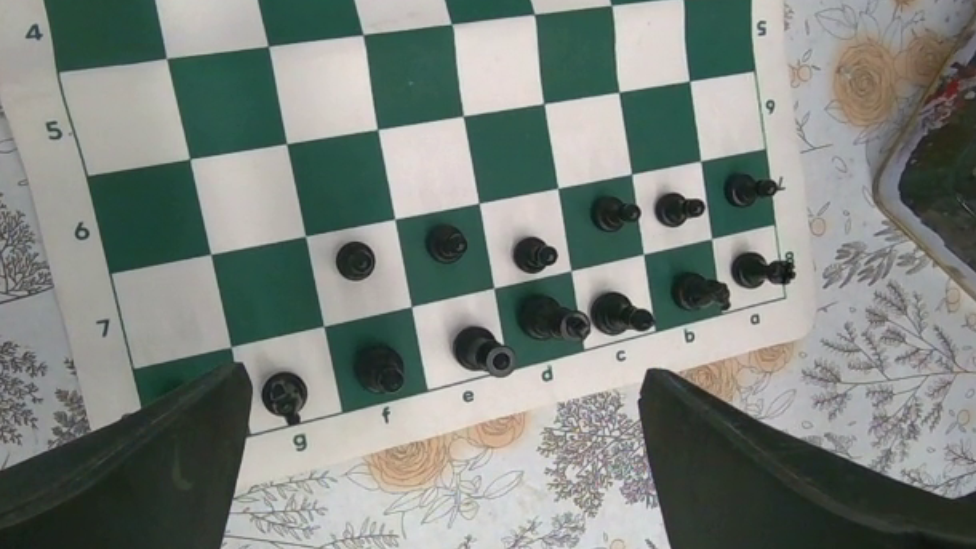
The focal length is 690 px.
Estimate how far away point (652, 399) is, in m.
0.14
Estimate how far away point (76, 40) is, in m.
0.25
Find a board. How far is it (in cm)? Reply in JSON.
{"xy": [306, 77], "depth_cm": 27.0}
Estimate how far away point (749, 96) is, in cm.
32.7
